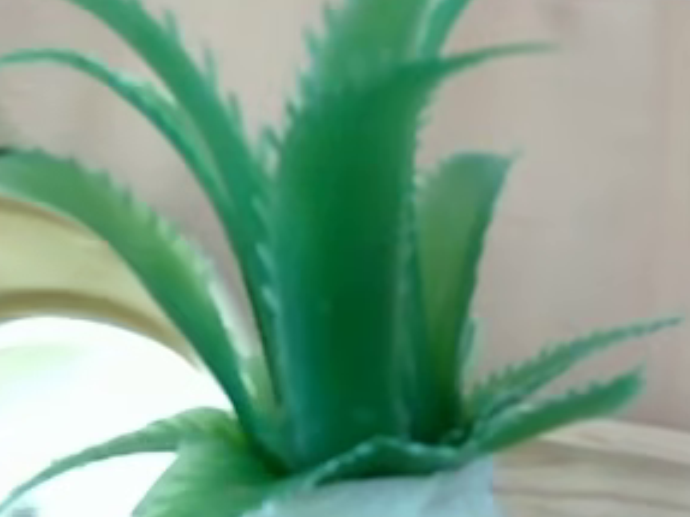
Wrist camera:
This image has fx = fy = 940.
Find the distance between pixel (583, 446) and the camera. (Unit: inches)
9.1 inches.

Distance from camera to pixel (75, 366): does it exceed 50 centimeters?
No.

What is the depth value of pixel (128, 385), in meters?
0.280 meters.

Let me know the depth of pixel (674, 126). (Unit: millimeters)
284 millimeters.

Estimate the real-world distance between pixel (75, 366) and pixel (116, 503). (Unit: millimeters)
43 millimeters.

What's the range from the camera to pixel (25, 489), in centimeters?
27.2 centimeters.

